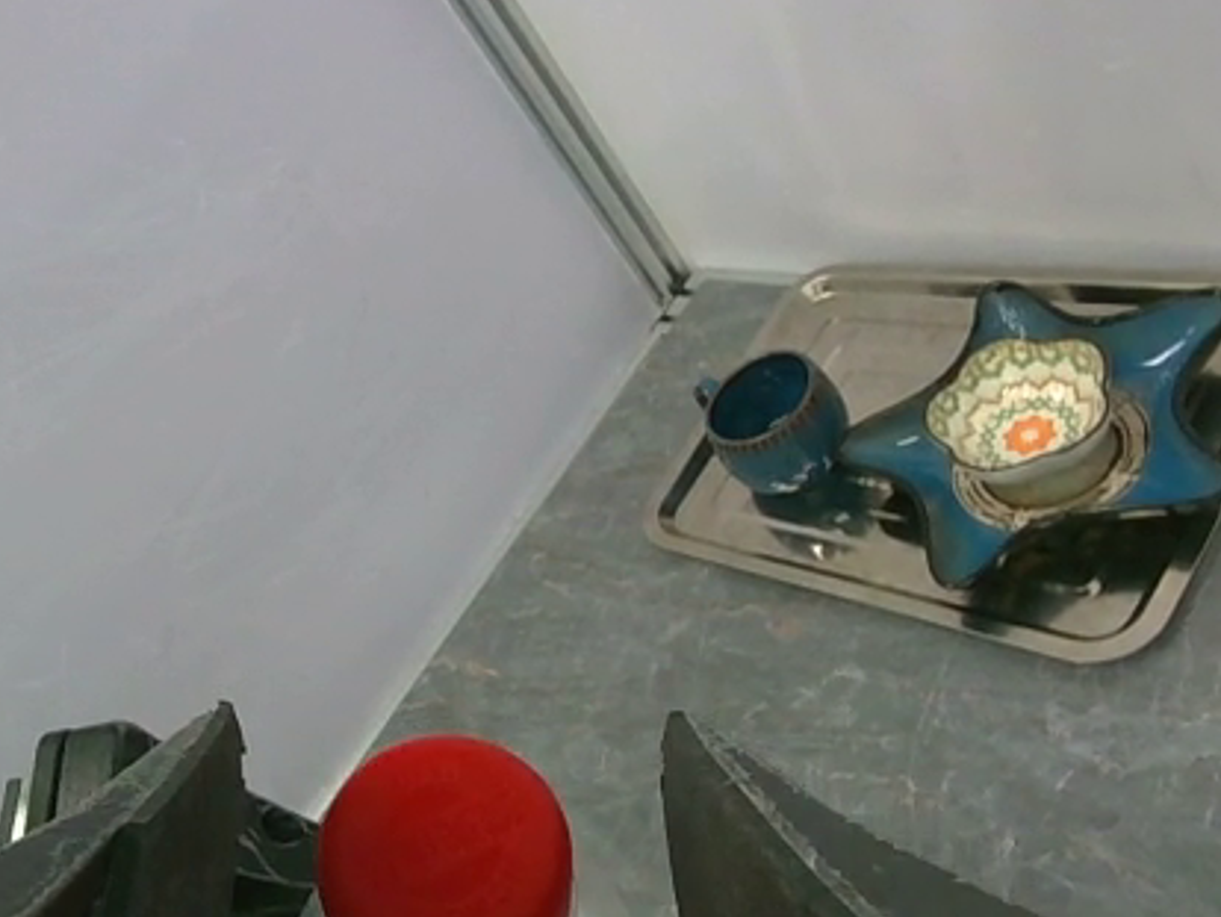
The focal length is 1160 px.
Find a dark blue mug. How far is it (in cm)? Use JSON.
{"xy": [777, 420], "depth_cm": 76.1}
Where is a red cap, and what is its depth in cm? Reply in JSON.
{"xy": [443, 877], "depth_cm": 13.7}
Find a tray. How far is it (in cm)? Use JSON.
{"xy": [1092, 591], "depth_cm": 60.2}
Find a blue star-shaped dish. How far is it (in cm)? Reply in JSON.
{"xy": [1157, 346], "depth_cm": 61.7}
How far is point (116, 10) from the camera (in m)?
0.71
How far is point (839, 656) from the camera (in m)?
0.67
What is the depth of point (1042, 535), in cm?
62.5
